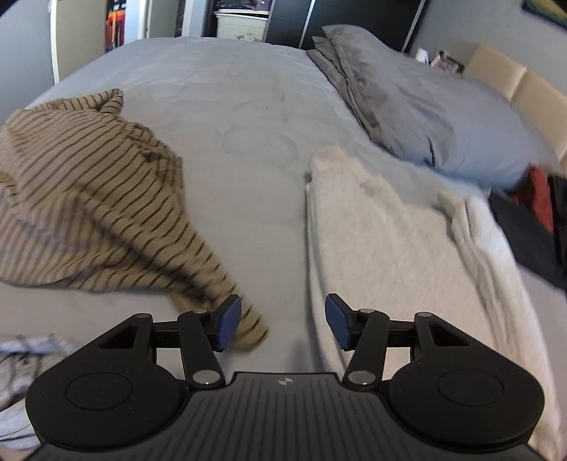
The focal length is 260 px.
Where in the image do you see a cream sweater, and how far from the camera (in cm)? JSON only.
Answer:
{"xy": [390, 248], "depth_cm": 27.7}

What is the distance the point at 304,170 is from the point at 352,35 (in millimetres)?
835

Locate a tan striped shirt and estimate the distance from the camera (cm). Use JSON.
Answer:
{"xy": [89, 199], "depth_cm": 18.0}

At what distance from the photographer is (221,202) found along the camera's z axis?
305 millimetres

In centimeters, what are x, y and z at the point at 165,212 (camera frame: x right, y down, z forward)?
(-10.8, -2.1, 22.2)

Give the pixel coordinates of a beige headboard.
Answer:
[514,82]

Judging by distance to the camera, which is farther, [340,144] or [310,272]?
[340,144]

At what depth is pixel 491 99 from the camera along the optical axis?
607 millimetres

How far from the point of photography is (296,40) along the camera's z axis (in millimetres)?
1722

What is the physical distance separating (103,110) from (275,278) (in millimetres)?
317

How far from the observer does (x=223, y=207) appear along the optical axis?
0.300 metres

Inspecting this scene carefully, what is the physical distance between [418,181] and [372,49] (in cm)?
58.4

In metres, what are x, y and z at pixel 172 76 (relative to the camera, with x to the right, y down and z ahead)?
(-0.292, -0.417, 0.552)

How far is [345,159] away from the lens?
338mm

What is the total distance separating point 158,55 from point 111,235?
84.2cm

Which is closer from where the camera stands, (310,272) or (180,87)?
(310,272)

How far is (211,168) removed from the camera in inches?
13.39

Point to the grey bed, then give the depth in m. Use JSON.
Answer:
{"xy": [230, 106], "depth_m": 0.477}

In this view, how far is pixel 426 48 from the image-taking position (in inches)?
61.98

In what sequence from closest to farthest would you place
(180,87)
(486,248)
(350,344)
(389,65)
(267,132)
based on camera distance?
(350,344) < (486,248) < (267,132) < (180,87) < (389,65)

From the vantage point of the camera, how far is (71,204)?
0.173 m
